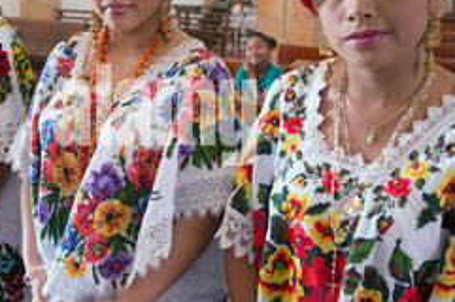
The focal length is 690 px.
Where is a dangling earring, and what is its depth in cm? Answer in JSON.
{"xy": [433, 40], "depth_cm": 97.0}
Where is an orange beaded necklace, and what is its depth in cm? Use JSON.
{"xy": [129, 82], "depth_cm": 116.9}
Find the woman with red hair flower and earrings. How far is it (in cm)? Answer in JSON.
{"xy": [123, 167], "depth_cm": 110.2}
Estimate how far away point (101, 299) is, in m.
1.114
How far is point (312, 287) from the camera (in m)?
0.982
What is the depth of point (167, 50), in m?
1.180
